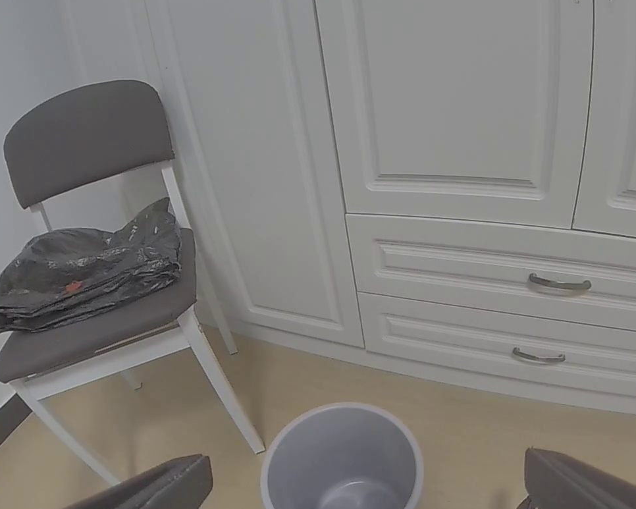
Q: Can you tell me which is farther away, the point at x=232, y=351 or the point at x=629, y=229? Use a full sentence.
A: Between the point at x=232, y=351 and the point at x=629, y=229, the greater distance from the camera belongs to the point at x=232, y=351.
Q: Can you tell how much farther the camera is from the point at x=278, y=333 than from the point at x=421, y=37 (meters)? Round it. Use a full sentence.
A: The point at x=278, y=333 is more remote from the camera than the point at x=421, y=37 by 0.54 metres.
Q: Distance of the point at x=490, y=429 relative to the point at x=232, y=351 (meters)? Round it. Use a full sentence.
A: Measured in 3D, the distance from the point at x=232, y=351 to the point at x=490, y=429 is 0.75 metres.
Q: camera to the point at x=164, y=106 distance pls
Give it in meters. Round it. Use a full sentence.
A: From where the picture was taken, the point at x=164, y=106 is about 0.73 metres away.
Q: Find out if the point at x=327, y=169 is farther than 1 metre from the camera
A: No.
